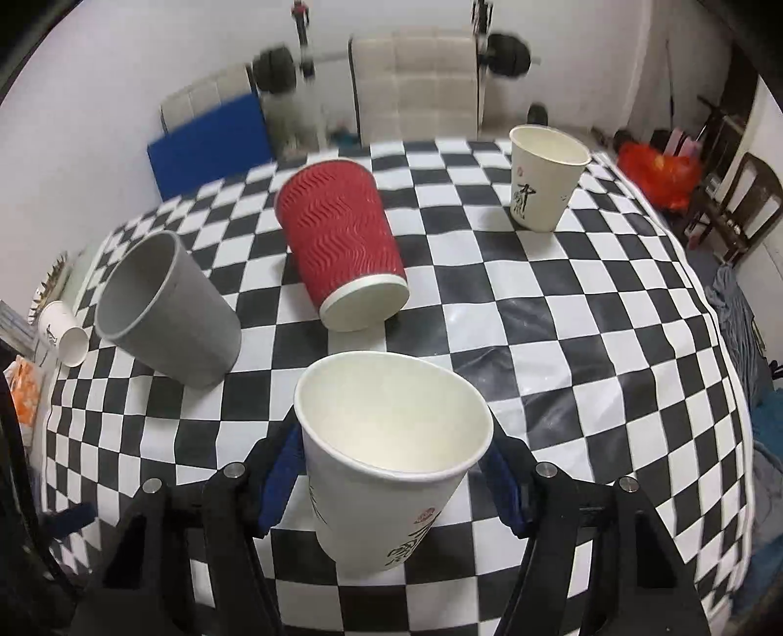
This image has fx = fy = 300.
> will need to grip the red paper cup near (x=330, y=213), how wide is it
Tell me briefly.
Just about 7 centimetres.
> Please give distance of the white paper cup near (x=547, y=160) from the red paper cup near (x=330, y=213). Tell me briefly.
Estimated: 17 centimetres.
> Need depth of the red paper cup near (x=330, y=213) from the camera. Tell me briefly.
The depth is 18 centimetres.
